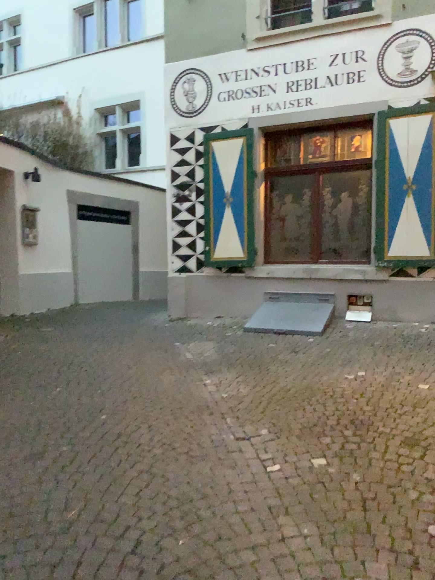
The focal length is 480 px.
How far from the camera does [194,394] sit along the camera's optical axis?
12.7 feet

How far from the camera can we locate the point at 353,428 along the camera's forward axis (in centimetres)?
309

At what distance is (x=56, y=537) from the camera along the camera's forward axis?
1943mm

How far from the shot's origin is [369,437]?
9.66 feet

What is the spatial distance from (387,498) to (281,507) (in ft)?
1.70

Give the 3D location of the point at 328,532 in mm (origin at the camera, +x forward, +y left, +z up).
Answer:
(2061, -480, -1067)

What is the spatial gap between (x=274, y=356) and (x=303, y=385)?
993 mm

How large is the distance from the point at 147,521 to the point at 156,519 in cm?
4

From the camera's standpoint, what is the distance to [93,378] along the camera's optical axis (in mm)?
4133

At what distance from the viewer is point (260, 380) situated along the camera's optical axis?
4184mm

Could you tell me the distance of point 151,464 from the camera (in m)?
2.62

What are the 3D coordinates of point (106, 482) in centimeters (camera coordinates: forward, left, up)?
(239, 55, -99)

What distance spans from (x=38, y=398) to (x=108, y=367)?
3.30ft

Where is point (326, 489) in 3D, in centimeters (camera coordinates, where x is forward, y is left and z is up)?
(240, -55, -103)

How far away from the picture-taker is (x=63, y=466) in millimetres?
2523

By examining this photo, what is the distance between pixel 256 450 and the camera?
2.84 metres

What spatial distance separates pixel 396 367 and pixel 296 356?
3.32 ft
